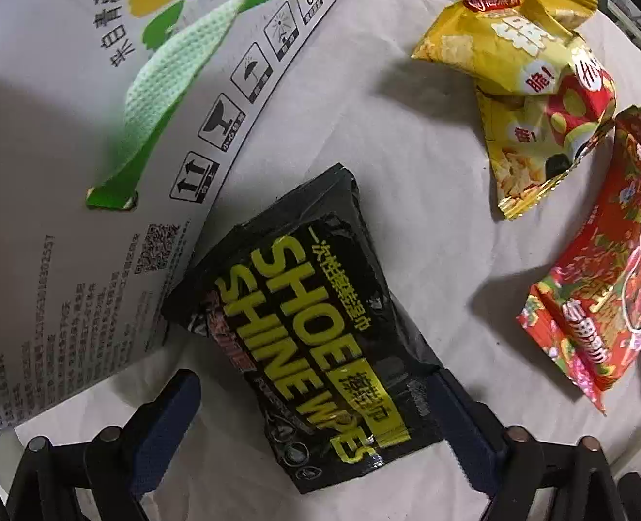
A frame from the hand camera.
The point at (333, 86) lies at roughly ten centimetres from the camera.
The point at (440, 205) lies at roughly ten centimetres from the camera.
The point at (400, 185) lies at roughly ten centimetres from the camera.
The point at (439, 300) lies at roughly ten centimetres from the camera.
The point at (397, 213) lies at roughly ten centimetres from the camera.
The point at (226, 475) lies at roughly ten centimetres from the camera.
